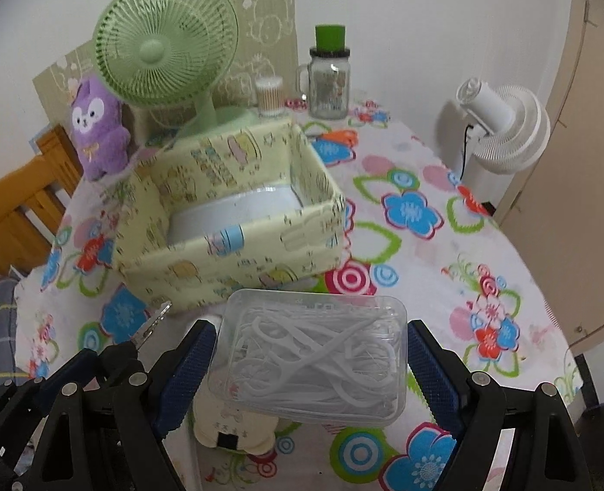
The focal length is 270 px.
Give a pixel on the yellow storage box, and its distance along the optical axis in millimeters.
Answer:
(229, 233), 187 millimeters

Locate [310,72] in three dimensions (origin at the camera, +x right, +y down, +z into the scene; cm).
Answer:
(1.3, -31.6, 41.3)

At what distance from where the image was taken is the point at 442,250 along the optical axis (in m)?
0.286

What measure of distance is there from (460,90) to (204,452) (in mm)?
868

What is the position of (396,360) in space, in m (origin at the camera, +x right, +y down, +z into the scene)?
(0.040, 0.049, 0.101)

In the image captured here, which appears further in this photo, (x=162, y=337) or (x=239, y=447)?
(x=162, y=337)

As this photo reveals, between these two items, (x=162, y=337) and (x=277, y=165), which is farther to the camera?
(x=277, y=165)

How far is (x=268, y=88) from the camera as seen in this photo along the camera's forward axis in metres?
0.448

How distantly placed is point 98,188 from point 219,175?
0.331 metres

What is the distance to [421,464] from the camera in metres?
0.154

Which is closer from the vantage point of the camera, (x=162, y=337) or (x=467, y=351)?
(x=467, y=351)

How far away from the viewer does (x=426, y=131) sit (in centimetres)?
73.2

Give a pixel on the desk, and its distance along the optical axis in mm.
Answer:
[420,233], 302 mm

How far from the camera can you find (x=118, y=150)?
1.361 ft

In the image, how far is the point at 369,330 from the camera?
0.111 meters

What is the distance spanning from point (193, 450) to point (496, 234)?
0.436 metres

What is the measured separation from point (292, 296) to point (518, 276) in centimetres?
30.7

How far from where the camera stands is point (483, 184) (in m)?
1.044

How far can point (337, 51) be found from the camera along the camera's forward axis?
1.209 feet

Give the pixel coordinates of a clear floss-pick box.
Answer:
(312, 356)
